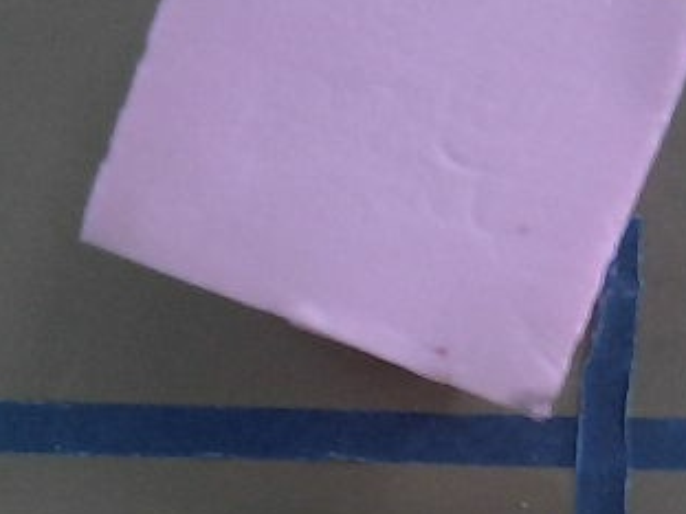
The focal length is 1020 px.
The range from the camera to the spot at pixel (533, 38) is 0.12 meters.
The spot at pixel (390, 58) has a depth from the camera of 0.12 meters.
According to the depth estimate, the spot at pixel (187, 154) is 0.12 meters from the camera.
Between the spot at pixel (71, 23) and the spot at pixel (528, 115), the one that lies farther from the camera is the spot at pixel (71, 23).
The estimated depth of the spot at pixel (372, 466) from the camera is 0.19 meters.
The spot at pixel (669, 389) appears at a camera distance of 0.18 meters.
